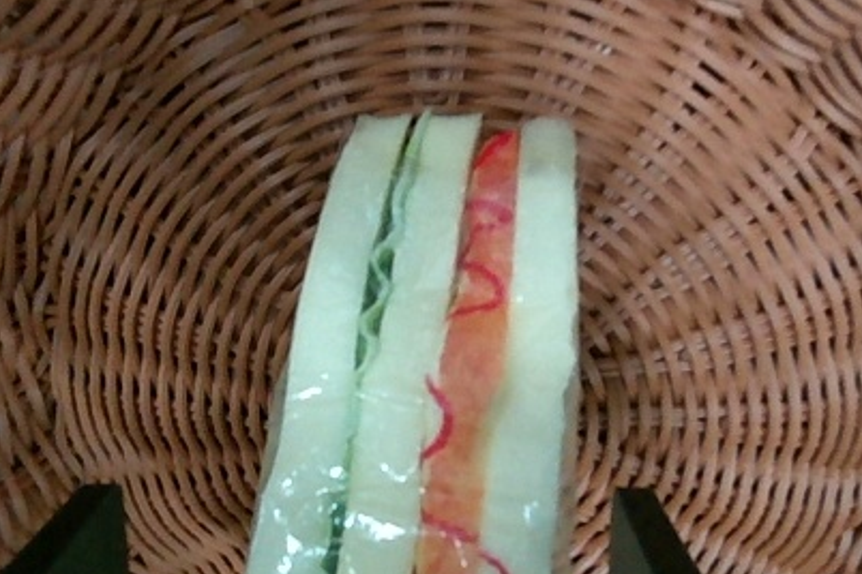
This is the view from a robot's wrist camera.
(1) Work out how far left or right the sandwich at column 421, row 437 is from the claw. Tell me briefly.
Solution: Maybe 0.4 in right.
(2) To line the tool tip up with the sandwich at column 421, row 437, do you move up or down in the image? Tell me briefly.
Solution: Up, as the camera sees it.
